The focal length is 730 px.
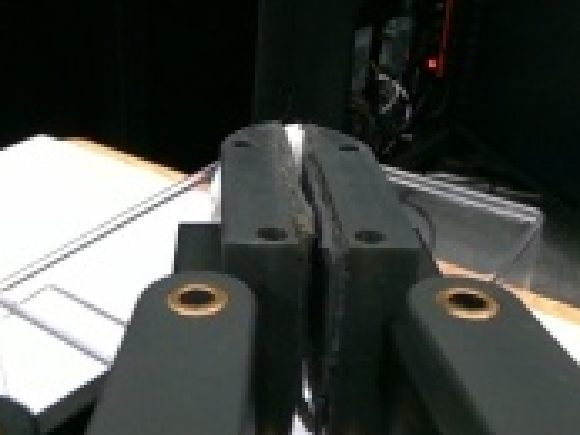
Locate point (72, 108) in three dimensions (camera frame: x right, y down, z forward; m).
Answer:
(-0.479, -0.239, 1.553)

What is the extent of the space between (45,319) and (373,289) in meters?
0.21

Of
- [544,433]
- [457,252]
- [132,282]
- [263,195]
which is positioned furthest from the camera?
[457,252]

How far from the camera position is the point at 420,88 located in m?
2.03

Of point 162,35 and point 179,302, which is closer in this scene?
point 179,302

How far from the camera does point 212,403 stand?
0.193 ft

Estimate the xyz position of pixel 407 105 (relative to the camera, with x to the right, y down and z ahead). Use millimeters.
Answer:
(308, -302, 1957)

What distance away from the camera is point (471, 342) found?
2.70 inches

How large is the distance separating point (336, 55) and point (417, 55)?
51.2 cm

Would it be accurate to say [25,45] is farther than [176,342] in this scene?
Yes

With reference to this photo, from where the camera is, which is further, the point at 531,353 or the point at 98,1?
the point at 98,1

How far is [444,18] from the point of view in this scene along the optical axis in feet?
6.46

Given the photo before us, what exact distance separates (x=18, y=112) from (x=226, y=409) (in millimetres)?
1515

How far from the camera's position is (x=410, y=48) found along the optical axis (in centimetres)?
199.0

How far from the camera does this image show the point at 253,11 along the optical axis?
149.2cm

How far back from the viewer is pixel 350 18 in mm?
1531

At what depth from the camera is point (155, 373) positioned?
0.06 m

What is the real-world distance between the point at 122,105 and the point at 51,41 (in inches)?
7.93

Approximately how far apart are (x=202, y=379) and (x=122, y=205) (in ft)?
1.73

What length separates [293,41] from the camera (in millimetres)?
1598

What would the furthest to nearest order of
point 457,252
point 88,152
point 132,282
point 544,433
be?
1. point 88,152
2. point 457,252
3. point 132,282
4. point 544,433

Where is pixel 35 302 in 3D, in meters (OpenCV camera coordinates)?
(-0.097, 0.032, 0.273)

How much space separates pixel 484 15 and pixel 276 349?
6.345 ft
